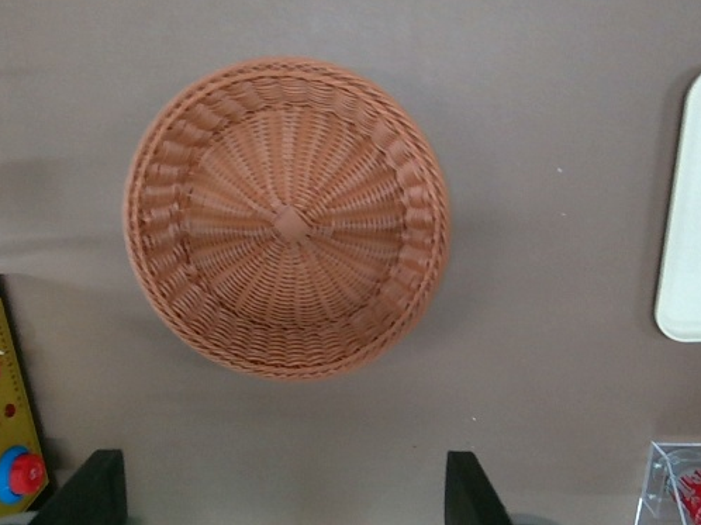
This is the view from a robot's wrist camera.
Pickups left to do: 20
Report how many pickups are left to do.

20 pickups

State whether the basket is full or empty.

The basket is empty.

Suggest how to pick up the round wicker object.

Grip it gently by its rim.

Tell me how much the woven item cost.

Can't tell from the photo.

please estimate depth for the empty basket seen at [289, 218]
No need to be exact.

0.53 m.

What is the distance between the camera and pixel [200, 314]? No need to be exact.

0.53 m.

